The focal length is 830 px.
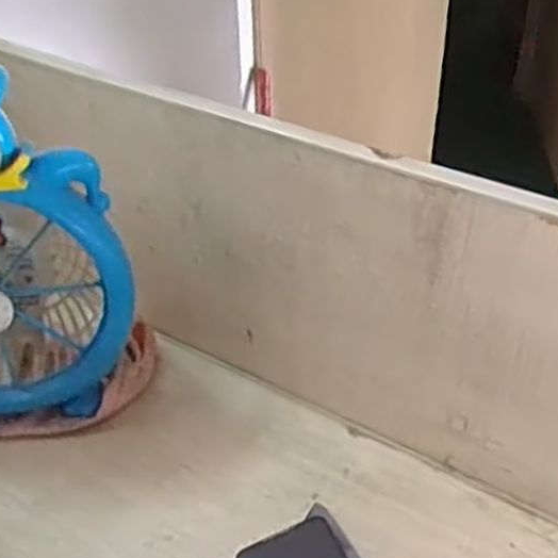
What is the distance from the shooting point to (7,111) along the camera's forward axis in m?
0.647

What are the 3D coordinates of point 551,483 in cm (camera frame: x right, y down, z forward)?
(22.2, 16.7, 65.0)

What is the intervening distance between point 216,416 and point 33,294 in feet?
0.677

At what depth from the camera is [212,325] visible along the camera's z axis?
824 millimetres

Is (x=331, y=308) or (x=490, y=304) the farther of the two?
(x=331, y=308)

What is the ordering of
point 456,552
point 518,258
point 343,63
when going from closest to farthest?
1. point 518,258
2. point 456,552
3. point 343,63

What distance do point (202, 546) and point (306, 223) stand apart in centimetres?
27.7

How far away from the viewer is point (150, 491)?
70.9 cm

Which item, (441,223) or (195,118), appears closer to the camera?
(441,223)

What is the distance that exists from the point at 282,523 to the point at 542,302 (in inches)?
10.71

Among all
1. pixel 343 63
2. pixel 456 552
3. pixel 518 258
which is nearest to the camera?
pixel 518 258

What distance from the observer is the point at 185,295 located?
2.731 feet

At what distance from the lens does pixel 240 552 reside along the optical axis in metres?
0.635

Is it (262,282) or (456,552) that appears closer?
(456,552)

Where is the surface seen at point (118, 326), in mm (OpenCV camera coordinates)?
(-144, 44, 762)

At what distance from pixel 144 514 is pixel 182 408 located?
125mm

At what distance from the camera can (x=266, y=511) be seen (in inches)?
26.64

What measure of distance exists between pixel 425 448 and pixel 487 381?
113mm

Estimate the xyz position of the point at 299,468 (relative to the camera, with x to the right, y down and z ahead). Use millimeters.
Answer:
(18, 167, 720)

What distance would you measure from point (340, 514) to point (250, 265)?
0.232 meters

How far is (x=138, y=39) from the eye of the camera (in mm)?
1166

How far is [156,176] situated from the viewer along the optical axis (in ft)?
2.412

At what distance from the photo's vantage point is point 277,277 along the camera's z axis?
0.738 meters
